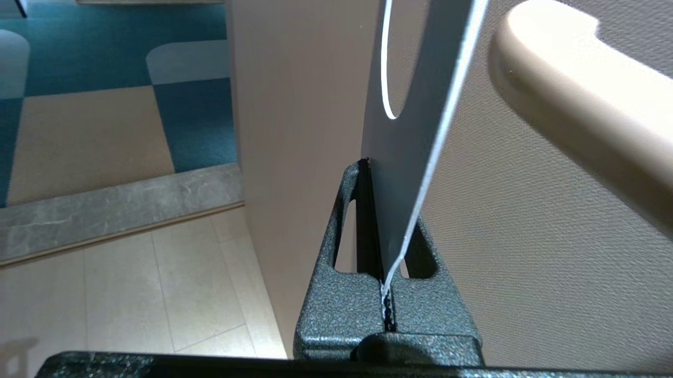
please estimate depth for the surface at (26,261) 104 centimetres
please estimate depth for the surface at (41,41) 191 centimetres
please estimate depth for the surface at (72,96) 162 centimetres
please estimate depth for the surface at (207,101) 175 centimetres
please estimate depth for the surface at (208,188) 133 centimetres
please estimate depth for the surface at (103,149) 141 centimetres
